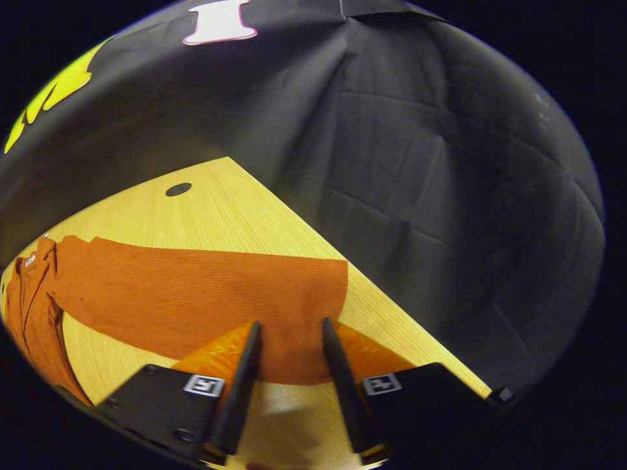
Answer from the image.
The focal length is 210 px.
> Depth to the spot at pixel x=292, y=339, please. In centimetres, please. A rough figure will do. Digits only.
12
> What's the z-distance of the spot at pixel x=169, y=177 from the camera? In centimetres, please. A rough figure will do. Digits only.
35
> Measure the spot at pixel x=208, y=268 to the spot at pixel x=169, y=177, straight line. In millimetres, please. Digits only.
328
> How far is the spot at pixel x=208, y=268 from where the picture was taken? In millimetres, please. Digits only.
170
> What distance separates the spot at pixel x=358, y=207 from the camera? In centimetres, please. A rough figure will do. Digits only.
65
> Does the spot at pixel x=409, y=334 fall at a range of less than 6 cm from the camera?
No
